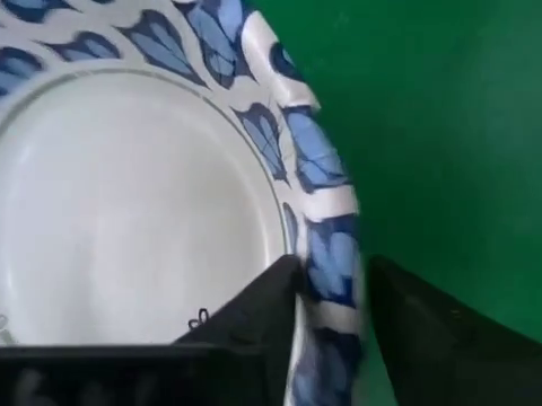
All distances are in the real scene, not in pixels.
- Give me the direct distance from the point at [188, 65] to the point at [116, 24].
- 0.024 m.
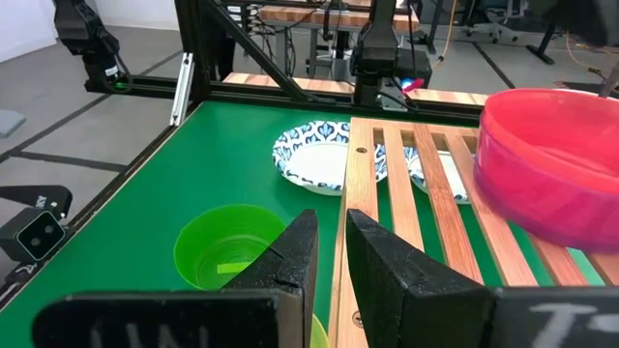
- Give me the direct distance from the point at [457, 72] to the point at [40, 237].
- 3.631 m.
